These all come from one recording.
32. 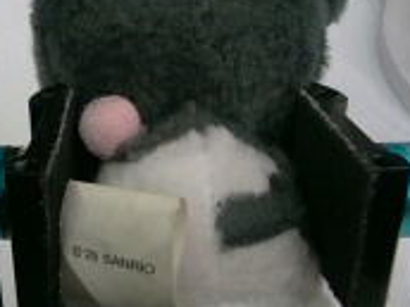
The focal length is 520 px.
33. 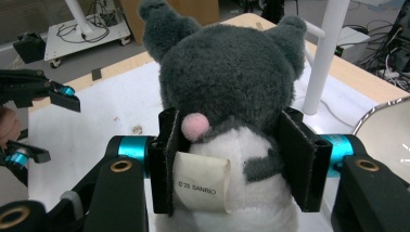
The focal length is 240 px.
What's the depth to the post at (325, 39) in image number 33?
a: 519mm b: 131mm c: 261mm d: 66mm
c
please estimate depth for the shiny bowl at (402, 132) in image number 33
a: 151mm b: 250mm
b
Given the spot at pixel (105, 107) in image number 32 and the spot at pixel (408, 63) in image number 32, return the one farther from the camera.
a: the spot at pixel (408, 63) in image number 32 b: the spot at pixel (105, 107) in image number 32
a
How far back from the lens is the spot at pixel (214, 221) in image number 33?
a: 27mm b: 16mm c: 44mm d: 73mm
d
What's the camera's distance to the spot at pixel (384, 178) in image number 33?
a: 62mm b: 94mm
a
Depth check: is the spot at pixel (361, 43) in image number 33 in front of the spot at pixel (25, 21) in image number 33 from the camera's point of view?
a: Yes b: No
a
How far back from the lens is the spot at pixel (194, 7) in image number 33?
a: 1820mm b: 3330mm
a
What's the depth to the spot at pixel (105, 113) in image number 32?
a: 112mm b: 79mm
b
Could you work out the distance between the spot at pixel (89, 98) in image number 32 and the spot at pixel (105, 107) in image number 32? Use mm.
6mm.
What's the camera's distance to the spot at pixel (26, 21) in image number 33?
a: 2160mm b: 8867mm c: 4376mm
a
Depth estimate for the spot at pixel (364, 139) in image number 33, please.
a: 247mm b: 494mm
a
